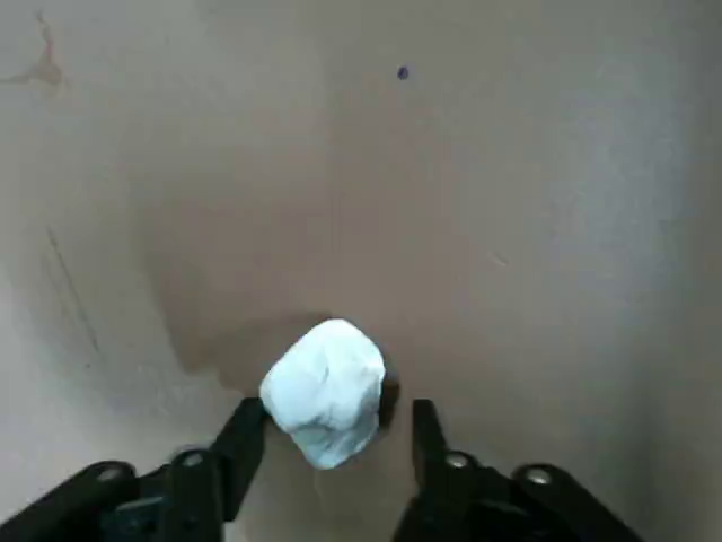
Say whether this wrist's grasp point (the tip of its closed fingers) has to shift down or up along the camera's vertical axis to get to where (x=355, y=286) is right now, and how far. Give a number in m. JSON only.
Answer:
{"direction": "up", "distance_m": 0.048}

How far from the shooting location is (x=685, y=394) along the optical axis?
0.173 metres

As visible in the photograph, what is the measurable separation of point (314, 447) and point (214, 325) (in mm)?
51

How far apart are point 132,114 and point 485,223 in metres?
0.112

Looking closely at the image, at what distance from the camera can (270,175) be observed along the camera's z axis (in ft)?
0.436

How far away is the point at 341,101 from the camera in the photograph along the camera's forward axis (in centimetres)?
12.8

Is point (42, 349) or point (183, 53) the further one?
point (42, 349)

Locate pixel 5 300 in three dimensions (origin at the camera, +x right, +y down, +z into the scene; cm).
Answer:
(-11.3, 0.7, 13.8)

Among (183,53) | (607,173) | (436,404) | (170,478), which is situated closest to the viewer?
(170,478)

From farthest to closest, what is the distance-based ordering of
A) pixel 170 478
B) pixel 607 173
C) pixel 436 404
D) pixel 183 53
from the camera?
pixel 436 404 → pixel 607 173 → pixel 183 53 → pixel 170 478

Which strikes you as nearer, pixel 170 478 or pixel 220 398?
pixel 170 478

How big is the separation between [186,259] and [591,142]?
0.439ft

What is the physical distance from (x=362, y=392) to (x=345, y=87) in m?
0.091

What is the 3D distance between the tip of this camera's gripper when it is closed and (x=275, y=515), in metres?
0.055

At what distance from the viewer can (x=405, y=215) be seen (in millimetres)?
140

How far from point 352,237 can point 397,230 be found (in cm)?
1.5

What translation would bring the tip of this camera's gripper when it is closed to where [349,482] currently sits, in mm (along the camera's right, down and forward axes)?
(3, 30, 16)

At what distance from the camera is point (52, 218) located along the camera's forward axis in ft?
0.430

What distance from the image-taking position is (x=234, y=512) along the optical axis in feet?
0.382

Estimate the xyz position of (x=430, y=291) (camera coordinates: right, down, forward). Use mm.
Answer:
(23, 5, 149)

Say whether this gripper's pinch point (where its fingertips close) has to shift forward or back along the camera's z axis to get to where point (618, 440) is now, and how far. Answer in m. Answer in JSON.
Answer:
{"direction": "forward", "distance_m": 0.022}

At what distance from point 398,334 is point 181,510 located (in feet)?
0.294

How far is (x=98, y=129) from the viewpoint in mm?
125

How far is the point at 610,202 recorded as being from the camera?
0.476ft

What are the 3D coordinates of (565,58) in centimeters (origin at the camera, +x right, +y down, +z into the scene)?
(6.1, -6.5, 13.0)

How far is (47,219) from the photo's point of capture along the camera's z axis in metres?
0.131

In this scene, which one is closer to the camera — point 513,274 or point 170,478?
point 170,478
